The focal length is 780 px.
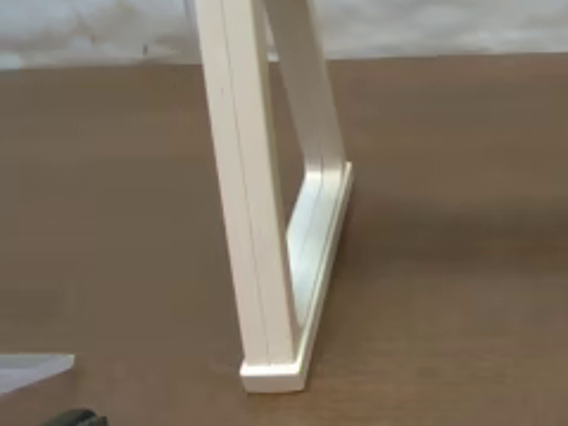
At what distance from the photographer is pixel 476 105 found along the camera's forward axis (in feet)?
1.706

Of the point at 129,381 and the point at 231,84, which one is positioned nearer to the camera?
the point at 231,84

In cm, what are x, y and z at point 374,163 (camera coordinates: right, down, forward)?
(5.6, -3.1, 48.0)

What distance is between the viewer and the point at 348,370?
13.42 inches

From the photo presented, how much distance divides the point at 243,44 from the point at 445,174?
202 millimetres

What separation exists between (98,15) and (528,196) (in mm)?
389

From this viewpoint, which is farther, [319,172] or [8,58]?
[8,58]

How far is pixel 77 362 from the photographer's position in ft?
1.246

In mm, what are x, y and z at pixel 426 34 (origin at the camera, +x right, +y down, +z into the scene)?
(110, -139, 593)

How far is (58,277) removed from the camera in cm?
43.7

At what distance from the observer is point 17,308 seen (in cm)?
42.2

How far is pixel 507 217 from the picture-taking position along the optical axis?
40.9 cm

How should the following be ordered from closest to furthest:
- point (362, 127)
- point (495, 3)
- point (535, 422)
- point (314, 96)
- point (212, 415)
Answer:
point (535, 422), point (212, 415), point (314, 96), point (362, 127), point (495, 3)

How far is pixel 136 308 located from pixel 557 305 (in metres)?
0.202

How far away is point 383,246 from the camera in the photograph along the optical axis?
16.10 inches

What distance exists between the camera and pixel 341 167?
17.58 inches

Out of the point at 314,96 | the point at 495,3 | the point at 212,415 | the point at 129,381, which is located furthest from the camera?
the point at 495,3

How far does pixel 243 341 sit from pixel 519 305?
125 millimetres

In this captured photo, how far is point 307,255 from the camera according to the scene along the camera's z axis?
38.9 centimetres

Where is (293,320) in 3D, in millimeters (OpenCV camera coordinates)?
(6, 44, 334)

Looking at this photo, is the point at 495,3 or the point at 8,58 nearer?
the point at 495,3

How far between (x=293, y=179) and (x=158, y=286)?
0.354 feet

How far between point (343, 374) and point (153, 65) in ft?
1.290
